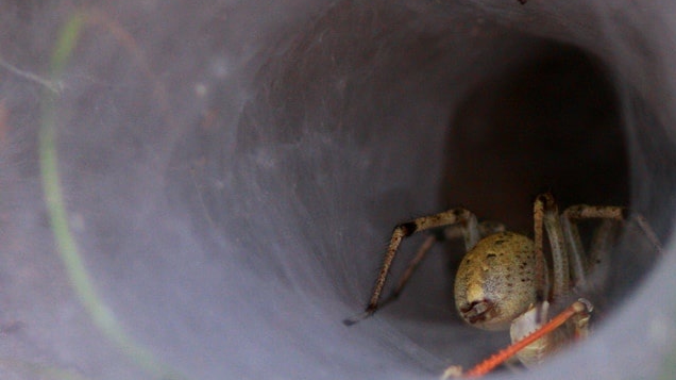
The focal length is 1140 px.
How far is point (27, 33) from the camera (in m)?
0.09
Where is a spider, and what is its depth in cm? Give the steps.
Position in the image: (517, 276)
Edge pixels: (344, 320), (659, 250)
Size in the image = sqrt((659 - 344)**2 + (320 - 250)**2) = 323 px
Real size ~ 3.3 cm
Depth = focal length * real size / size in the image = 1140 * 3.3 / 323 = 11.6 cm
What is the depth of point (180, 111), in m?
0.10
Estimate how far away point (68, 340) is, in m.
0.09
